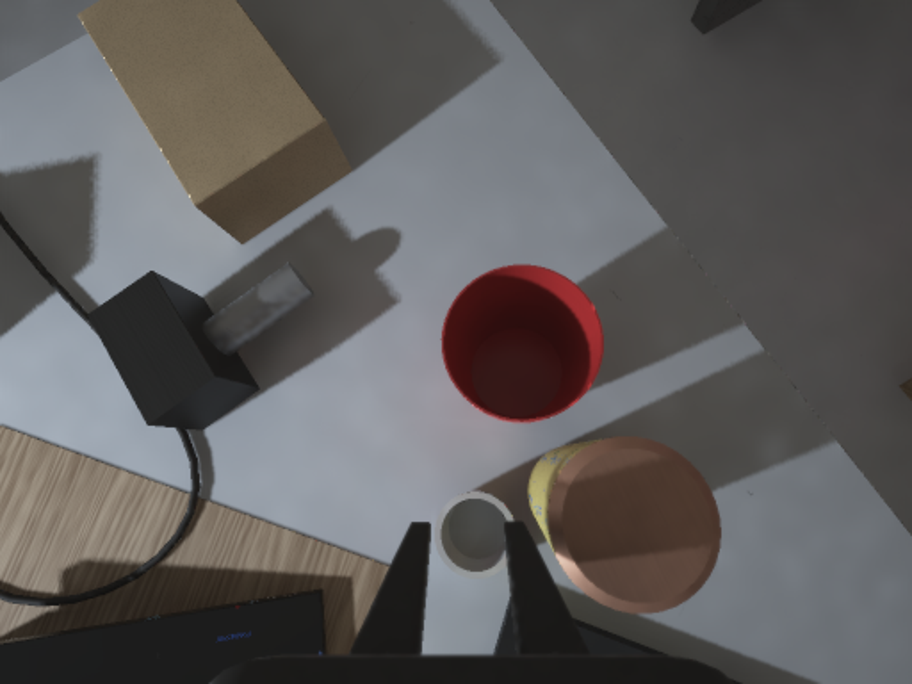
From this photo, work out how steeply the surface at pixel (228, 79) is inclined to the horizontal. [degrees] 0 deg
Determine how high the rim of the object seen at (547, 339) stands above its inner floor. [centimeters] 8 centimeters
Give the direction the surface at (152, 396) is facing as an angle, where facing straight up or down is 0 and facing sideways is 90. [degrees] 0 deg
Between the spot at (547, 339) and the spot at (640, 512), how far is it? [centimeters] 15 centimeters
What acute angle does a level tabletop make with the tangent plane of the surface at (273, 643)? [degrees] 12 deg
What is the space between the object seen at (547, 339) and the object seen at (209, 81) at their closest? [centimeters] 15 centimeters
